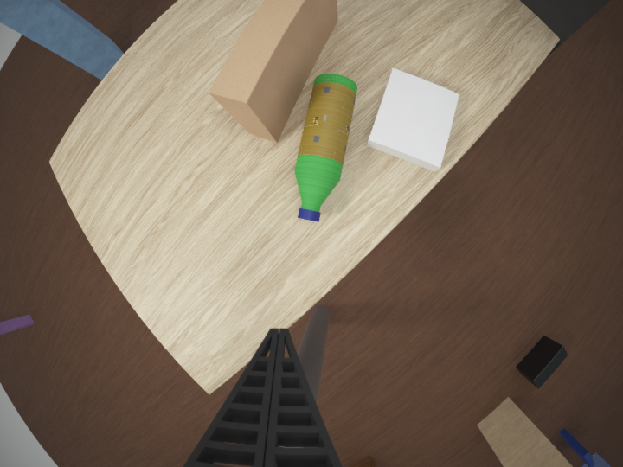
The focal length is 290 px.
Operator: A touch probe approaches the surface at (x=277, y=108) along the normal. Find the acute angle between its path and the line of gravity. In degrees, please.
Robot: 90
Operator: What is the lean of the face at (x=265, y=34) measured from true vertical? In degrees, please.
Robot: 90
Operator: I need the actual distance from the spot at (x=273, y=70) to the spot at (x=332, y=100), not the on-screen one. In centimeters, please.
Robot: 9.4
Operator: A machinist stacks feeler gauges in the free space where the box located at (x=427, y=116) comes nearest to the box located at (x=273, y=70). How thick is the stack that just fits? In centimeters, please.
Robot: 12.2
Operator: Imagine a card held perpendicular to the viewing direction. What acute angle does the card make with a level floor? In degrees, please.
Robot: 6
